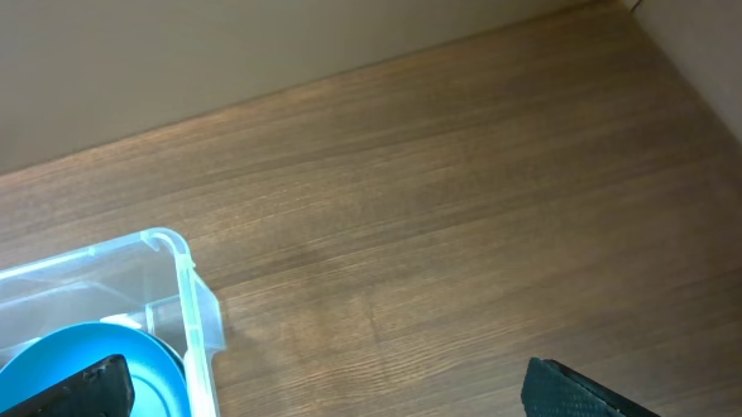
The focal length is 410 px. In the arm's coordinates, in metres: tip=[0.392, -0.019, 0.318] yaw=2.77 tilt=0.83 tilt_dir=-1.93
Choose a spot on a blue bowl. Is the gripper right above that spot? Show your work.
Blue bowl: at (72, 348)
Where the gripper would land: (344, 392)
Offset right in the image ≈ -0.248 m
Offset up in the image ≈ 0.035 m
Image right, in the arm's axes = (cos(yaw), sin(yaw)) = (cos(2.77), sin(2.77)) = (-0.932, 0.363)
Image up, in the arm's axes = (-sin(yaw), cos(yaw)) = (-0.363, -0.932)
Move = offset right × image right + offset up × image up = -0.248 × (-0.932, 0.363) + 0.035 × (-0.363, -0.932) = (0.218, -0.123) m
Target = tip + move = (0.392, -0.019) + (0.218, -0.123) = (0.610, -0.142) m
Distance to move = √(0.218² + (-0.123)²) = 0.250 m
Lined up (within 0.02 m)? 0.250 ≥ 0.02, so no
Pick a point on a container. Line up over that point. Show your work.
Container: at (127, 282)
Where the gripper would land: (344, 392)
Offset right in the image ≈ -0.197 m
Offset up in the image ≈ 0.091 m
Image right, in the arm's axes = (cos(yaw), sin(yaw)) = (cos(2.77), sin(2.77)) = (-0.932, 0.363)
Image up, in the arm's axes = (-sin(yaw), cos(yaw)) = (-0.363, -0.932)
Move = offset right × image right + offset up × image up = -0.197 × (-0.932, 0.363) + 0.091 × (-0.363, -0.932) = (0.151, -0.156) m
Target = tip + move = (0.392, -0.019) + (0.151, -0.156) = (0.543, -0.175) m
Distance to move = √(0.151² + (-0.156)²) = 0.217 m
Lined up already (within 0.02 m)? 0.217 ≥ 0.02, so no
